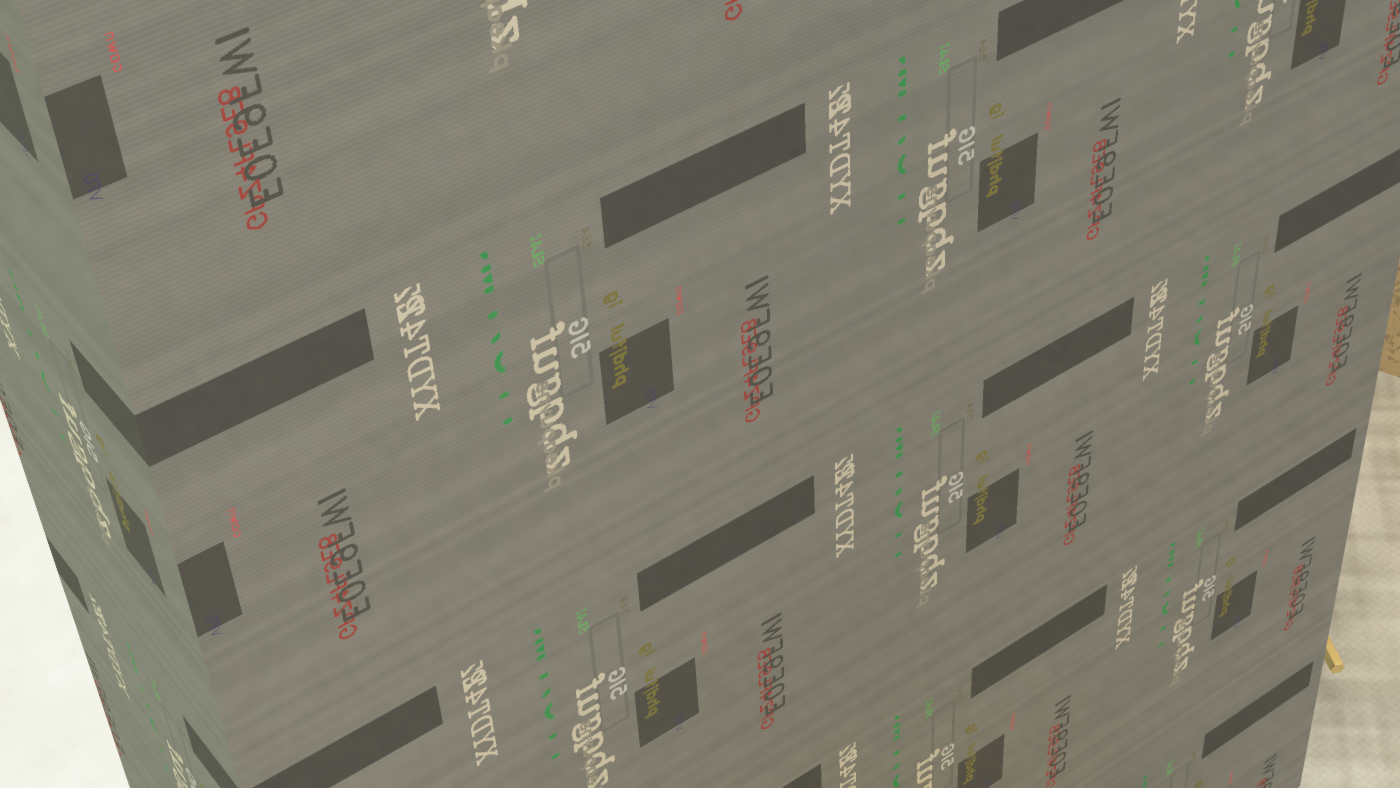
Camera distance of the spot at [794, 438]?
29.9 cm
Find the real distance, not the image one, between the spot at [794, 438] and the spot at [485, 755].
5.8 cm
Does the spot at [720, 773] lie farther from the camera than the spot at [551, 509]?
Yep
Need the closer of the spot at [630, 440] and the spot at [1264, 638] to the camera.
The spot at [630, 440]
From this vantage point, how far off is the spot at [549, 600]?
28.5 cm
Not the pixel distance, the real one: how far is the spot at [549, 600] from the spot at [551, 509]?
1.5 cm
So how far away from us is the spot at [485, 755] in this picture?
29.4 cm
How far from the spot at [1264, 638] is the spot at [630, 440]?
18.1 cm
